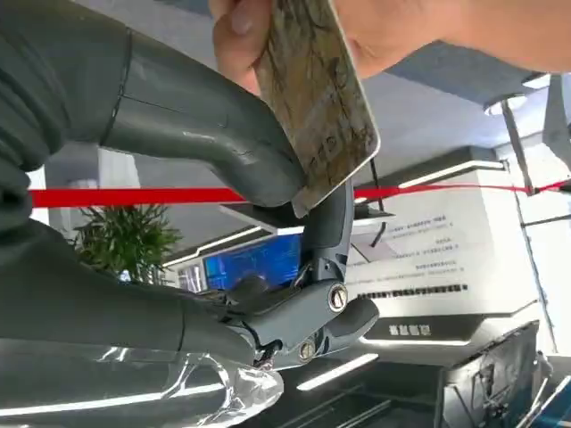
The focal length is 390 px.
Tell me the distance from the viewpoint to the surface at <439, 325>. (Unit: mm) Roughly 5921 millimetres from the viewpoint.
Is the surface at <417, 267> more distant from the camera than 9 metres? No.
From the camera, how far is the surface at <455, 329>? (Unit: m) The camera is 5.741 metres from the surface at <455, 329>.
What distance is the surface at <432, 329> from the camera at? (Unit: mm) Roughly 6018 millimetres from the viewpoint.
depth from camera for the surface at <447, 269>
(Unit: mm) About 5804 millimetres from the camera.
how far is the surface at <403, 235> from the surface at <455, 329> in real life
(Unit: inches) Around 64.0 inches.
